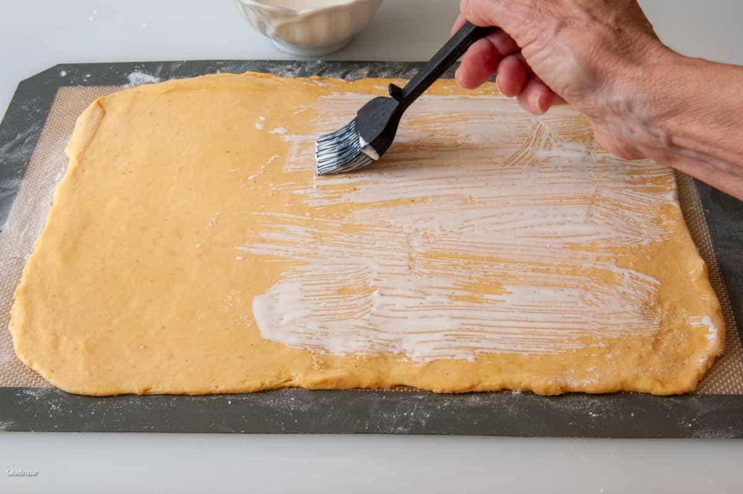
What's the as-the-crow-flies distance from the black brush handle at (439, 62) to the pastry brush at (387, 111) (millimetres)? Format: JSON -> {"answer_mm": 42}
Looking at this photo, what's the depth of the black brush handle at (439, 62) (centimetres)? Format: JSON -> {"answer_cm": 55.2}
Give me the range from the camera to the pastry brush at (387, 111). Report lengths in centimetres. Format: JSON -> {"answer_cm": 57.5}
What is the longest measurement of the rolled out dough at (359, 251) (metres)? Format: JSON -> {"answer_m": 0.356}
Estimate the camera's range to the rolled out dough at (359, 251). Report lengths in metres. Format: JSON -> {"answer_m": 0.565}
